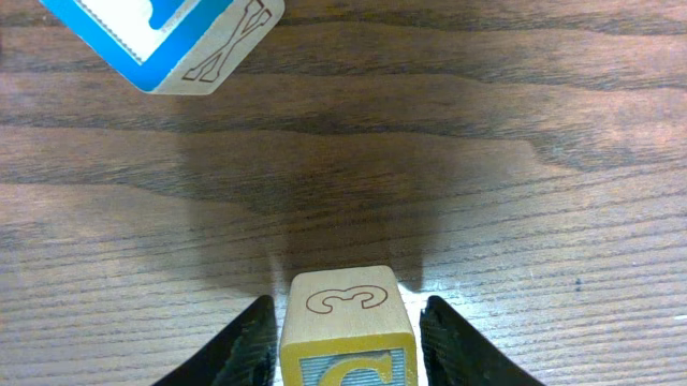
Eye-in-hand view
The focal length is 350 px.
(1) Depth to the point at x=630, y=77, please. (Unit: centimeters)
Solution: 9.0 cm
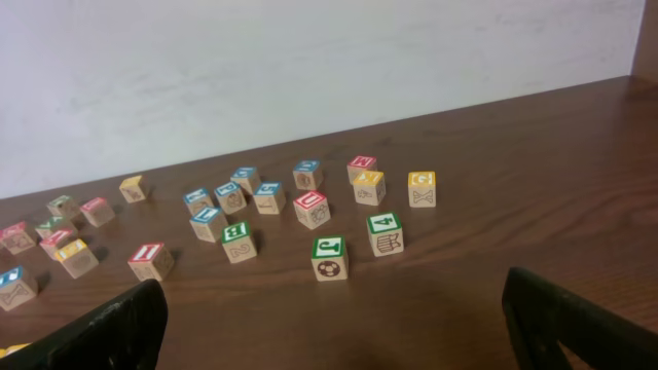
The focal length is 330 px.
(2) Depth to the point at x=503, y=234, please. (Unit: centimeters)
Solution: 32.8 cm
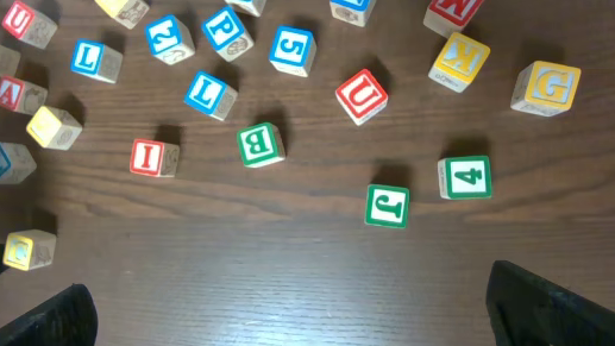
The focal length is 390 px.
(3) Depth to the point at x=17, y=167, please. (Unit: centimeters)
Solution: 35.5 cm
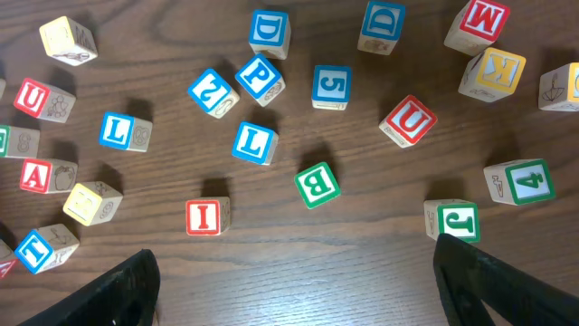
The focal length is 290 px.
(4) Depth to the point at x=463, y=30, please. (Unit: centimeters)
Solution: 23.1 cm
